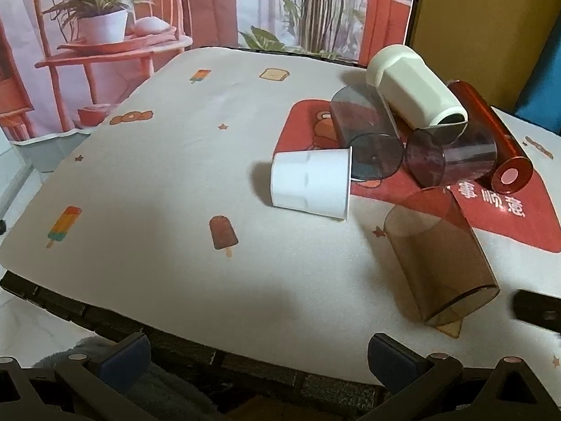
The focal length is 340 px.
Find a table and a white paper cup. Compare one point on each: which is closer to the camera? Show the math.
Table: at (173, 153), depth ~ 34.0 cm
White paper cup: at (311, 185), depth ~ 25.4 cm
Compare the depths: 25.4 < 34.0
Closer to the camera: white paper cup
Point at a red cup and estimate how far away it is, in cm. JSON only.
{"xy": [500, 136], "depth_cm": 29.7}
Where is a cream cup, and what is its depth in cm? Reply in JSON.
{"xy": [415, 85], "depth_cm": 32.6}
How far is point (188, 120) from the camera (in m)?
0.376
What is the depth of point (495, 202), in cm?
30.9
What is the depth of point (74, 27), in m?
0.576
